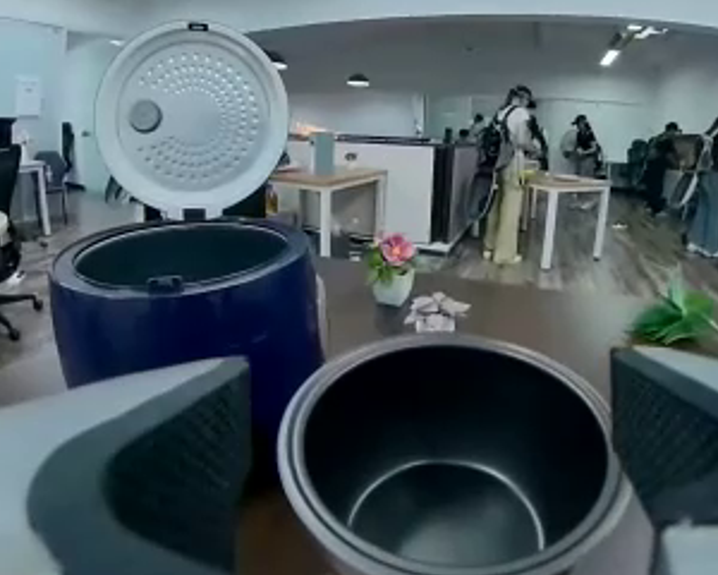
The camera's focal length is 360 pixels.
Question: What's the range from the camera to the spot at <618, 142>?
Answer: 435.0cm

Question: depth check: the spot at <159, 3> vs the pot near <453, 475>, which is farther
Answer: the spot at <159, 3>

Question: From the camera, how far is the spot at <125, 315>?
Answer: 27.8cm

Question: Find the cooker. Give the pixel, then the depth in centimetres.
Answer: <187, 305>, 28.8cm

